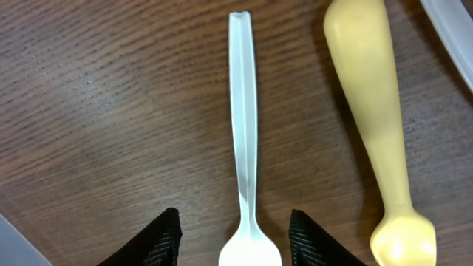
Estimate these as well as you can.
Query: Does the ray from the fingers go within 4 centimetres of the white spoon at x=248, y=250?
Result: nope
Query: In the direction the fingers point, how far is the white spoon at x=248, y=250 ahead of the jaws? I need it in cm. Number only.
Result: 2.9
